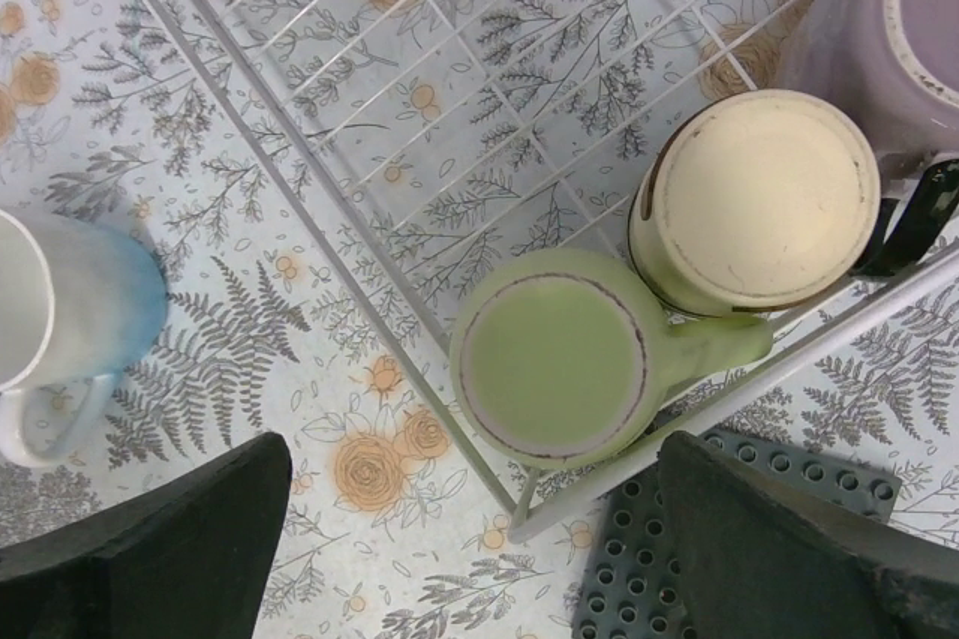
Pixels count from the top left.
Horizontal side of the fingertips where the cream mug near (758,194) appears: right
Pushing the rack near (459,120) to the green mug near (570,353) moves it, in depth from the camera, closer
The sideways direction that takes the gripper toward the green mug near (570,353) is right.
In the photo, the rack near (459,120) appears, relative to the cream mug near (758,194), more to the left.
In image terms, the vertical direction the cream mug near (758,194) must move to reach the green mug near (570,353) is down.
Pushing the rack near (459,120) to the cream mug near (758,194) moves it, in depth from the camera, closer
